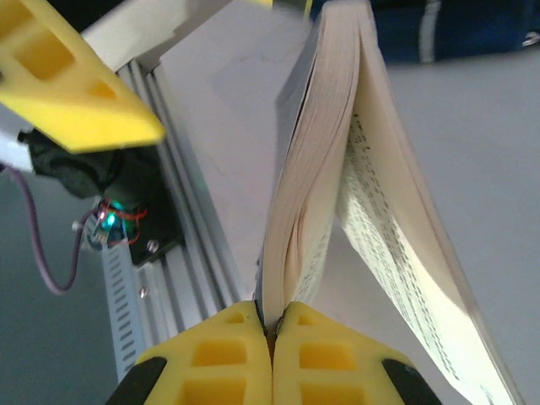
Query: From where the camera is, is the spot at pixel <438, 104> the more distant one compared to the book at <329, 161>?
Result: yep
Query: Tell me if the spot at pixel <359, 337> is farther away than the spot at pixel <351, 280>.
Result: nope
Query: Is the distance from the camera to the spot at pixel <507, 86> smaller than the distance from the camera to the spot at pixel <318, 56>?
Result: nope
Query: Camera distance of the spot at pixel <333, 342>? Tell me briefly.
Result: The camera is separated from the spot at pixel <333, 342> by 2.8 in.
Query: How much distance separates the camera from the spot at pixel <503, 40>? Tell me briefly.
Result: The spot at pixel <503, 40> sits 11.4 in from the camera.
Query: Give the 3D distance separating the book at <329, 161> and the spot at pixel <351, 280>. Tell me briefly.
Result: The distance separating the book at <329, 161> and the spot at pixel <351, 280> is roughly 8.9 in.
